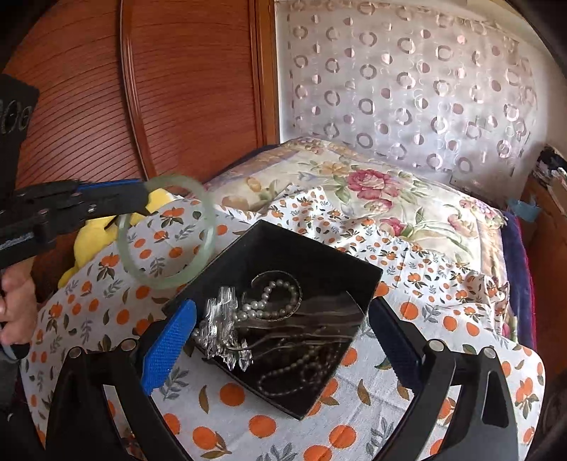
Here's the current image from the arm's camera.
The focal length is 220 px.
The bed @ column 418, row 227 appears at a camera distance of 27.0 inches.
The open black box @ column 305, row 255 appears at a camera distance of 7.8 inches.
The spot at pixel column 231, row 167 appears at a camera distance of 40.4 inches.
